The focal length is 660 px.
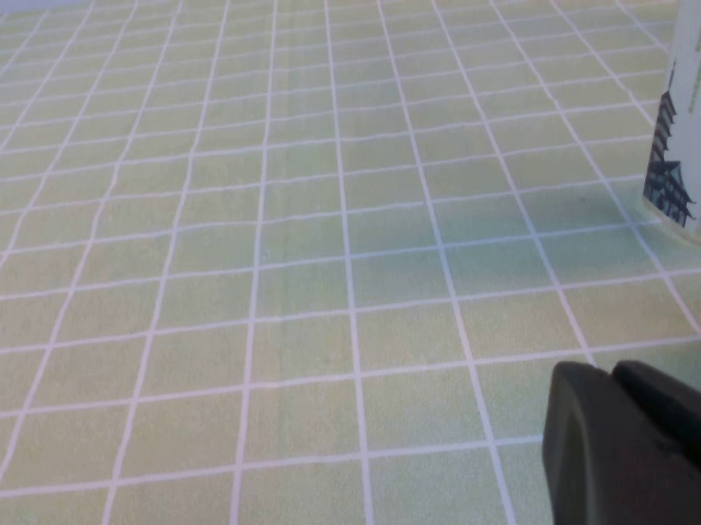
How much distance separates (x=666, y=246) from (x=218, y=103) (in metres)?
0.307

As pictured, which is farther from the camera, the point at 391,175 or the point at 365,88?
the point at 365,88

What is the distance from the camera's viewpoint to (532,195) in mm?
352

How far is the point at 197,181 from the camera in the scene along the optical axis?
398mm

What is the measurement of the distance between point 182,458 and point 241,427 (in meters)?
0.025

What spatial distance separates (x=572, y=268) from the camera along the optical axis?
30.8 cm

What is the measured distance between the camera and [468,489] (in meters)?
0.232

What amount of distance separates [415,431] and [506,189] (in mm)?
162

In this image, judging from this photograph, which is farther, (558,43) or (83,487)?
(558,43)

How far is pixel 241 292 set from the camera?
31.9 centimetres

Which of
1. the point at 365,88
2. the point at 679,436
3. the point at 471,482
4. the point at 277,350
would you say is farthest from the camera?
the point at 365,88

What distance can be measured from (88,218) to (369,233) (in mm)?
165

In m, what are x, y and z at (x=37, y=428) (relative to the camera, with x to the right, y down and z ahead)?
(-0.125, 0.064, 0.271)

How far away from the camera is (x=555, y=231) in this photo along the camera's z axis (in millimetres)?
328

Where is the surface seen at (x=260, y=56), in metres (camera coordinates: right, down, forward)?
(-0.068, -0.170, 0.524)

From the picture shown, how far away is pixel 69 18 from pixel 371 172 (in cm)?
41.6

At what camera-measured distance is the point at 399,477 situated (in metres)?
0.237

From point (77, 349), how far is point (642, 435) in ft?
0.881

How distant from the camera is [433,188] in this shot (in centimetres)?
36.6

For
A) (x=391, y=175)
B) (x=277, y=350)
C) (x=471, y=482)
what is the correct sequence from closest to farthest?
(x=471, y=482), (x=277, y=350), (x=391, y=175)

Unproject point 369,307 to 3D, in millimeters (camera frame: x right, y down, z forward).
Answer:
(11, 17, 302)

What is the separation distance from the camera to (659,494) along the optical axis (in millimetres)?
73

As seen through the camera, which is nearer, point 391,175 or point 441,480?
point 441,480
